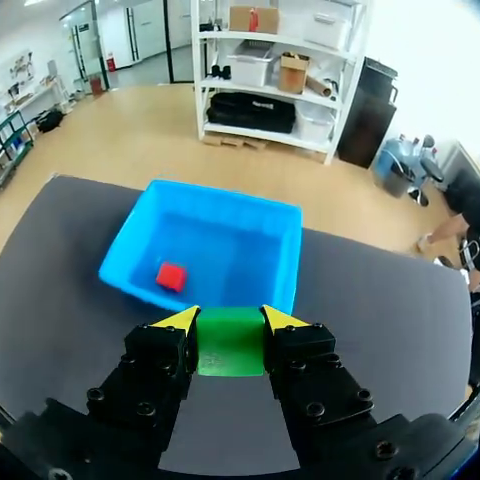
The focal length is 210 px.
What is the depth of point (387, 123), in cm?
120.5
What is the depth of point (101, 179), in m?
1.431
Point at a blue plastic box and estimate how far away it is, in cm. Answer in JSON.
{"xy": [234, 242], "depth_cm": 32.7}
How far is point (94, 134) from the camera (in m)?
1.852
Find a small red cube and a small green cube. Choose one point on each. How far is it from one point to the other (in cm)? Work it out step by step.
Small red cube: at (172, 275), depth ≈ 26.2 cm
Small green cube: at (230, 334), depth ≈ 9.2 cm
Offset in the image plane ≈ 8.1 cm
Depth offset = 26.2 − 9.2 = 17.0 cm
Total distance = √(offset in the image plane² + depth offset²) = √(8.1² + 17.0²) = 18.8 cm
